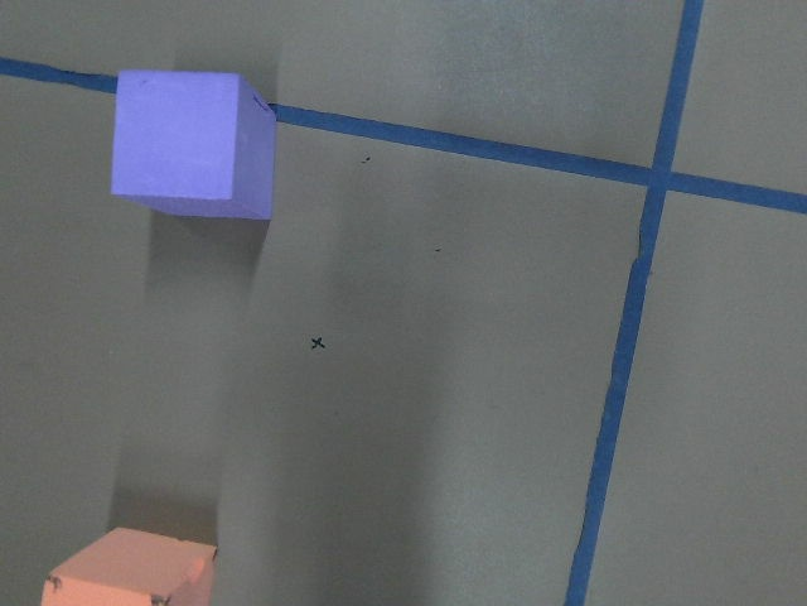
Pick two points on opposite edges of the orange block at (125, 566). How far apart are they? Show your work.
Actual size ≈ 7.6 cm
Edges: (58, 566), (213, 566)
Apparent size = 213 − 58 = 155 px
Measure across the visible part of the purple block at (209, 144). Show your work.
Actual size ≈ 7.9 cm
Edges: (114, 140), (274, 148)
Apparent size = √((274 − 114)² + (148 − 140)²) = 160 px
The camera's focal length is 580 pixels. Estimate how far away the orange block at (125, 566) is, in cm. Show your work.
Distance from the camera = focal length × actual size ÷ apparent size = 580 × 7.6 ÷ 155 = 28.4 cm
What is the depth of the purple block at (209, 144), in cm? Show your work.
Distance from the camera = focal length × actual size ÷ apparent size = 580 × 7.9 ÷ 160 = 28.6 cm
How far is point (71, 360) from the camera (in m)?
0.335
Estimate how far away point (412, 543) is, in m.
0.320
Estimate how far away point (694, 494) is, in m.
0.309
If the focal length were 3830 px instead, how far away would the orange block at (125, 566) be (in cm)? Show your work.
Distance from the camera = focal length × actual size ÷ apparent size = 3830 × 7.6 ÷ 155 = 187.8 cm
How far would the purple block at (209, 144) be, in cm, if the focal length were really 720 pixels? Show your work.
Distance from the camera = focal length × actual size ÷ apparent size = 720 × 7.9 ÷ 160 = 35.5 cm
